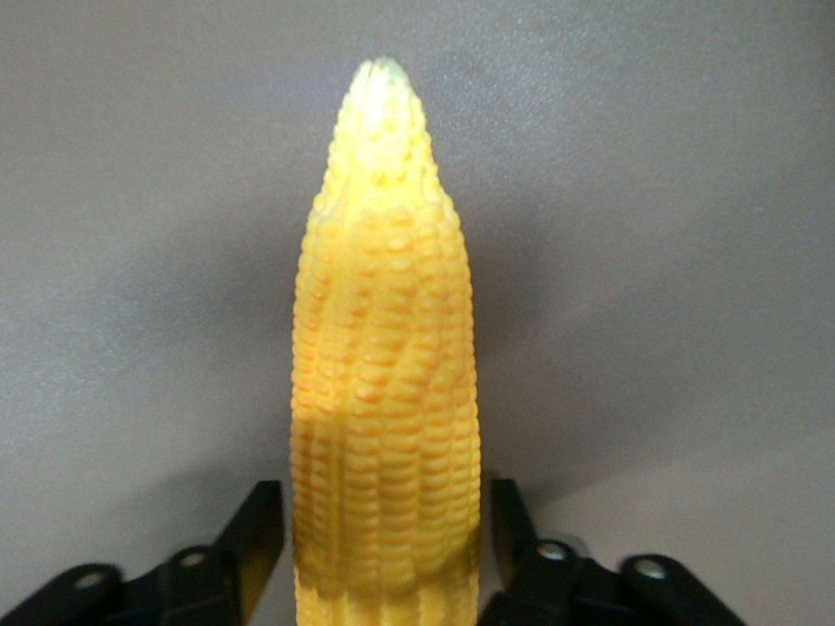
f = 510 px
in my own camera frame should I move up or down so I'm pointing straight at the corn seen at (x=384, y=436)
up
